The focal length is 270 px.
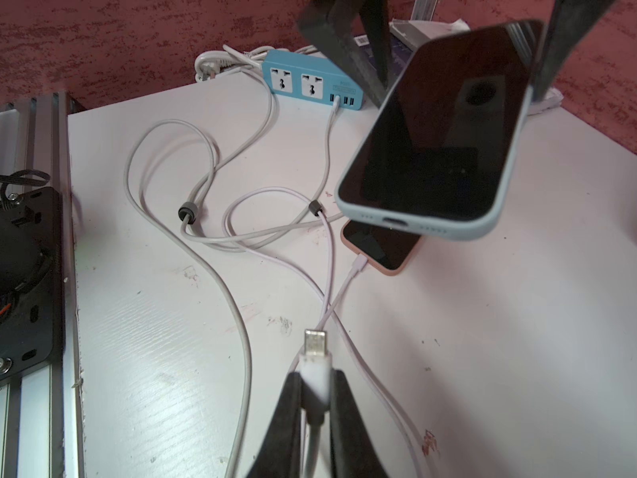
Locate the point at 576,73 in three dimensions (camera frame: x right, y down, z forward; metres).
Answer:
(0.421, -0.252, 0.443)

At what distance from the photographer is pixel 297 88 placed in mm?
422

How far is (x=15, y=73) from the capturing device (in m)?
0.38

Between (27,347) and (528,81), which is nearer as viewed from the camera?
(528,81)

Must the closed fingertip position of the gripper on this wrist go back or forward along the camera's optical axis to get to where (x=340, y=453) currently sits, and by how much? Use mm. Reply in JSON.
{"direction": "back", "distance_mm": 33}

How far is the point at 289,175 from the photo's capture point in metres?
0.35

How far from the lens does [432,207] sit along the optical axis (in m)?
0.11

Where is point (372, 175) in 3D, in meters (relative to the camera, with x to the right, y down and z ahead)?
(0.027, -0.030, 0.136)

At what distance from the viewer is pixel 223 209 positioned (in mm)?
317

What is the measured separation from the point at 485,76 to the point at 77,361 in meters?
0.36

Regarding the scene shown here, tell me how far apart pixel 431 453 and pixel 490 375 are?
81 millimetres

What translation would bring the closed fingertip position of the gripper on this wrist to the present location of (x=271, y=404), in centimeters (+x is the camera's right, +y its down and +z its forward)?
(-3.7, 7.6, 12.4)

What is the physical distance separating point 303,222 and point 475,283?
191 mm

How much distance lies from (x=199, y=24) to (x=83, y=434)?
21.31 inches

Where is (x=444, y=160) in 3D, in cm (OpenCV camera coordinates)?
(5.7, -3.3, 12.3)

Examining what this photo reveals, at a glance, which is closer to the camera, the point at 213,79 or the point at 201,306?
the point at 201,306

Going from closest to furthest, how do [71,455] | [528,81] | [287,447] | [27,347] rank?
1. [287,447]
2. [528,81]
3. [71,455]
4. [27,347]

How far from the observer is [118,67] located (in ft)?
1.43

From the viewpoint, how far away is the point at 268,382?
0.747 feet

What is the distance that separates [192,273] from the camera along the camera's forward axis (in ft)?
0.90

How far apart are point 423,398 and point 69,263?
365mm

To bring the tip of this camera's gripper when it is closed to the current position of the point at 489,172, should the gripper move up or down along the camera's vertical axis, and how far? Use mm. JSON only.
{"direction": "up", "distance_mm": 75}

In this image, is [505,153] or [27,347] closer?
[505,153]

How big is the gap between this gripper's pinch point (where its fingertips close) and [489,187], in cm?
9.7

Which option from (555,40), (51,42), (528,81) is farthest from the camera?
(51,42)

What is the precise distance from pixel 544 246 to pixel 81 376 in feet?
1.55

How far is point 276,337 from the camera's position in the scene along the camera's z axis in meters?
0.25
